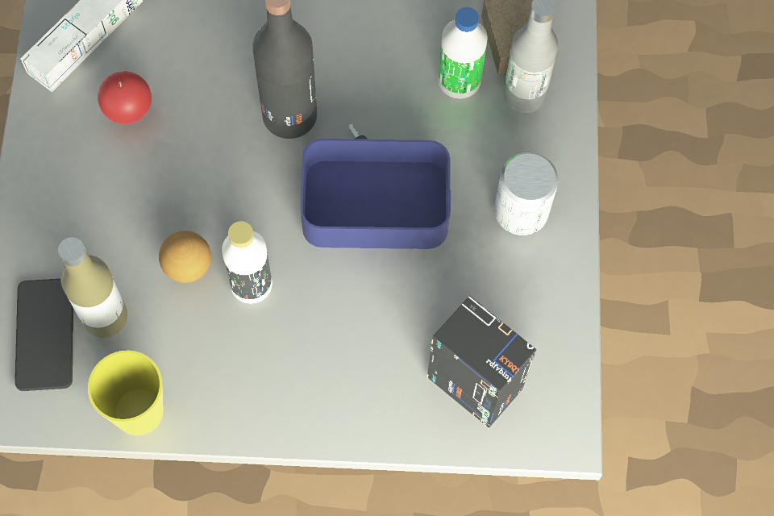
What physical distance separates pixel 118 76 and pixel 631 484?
113.4 centimetres

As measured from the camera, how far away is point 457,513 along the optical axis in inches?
96.32

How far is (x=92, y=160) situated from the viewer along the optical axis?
6.463ft

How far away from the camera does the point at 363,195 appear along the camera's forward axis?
1.952 metres

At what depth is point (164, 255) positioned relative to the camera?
185.8cm

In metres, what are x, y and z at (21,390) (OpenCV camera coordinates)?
(-0.468, 0.170, 1.843)

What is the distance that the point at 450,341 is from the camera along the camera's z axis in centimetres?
170.5

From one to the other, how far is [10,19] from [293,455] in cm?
135.3

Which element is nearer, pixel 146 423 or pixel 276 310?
pixel 146 423

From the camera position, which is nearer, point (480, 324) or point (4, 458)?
point (480, 324)

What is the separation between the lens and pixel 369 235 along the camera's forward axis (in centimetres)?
188.7

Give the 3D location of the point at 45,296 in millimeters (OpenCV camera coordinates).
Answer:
(-447, 50, 1886)

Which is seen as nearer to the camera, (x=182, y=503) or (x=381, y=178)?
(x=381, y=178)

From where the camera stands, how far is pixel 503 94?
6.609 feet

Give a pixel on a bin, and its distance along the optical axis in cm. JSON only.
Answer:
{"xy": [376, 193], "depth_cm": 195.3}

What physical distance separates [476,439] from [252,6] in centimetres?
70.5

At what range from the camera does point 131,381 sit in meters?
1.824

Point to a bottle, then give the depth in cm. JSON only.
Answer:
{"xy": [285, 72], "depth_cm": 181.5}

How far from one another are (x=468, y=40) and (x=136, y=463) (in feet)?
3.336
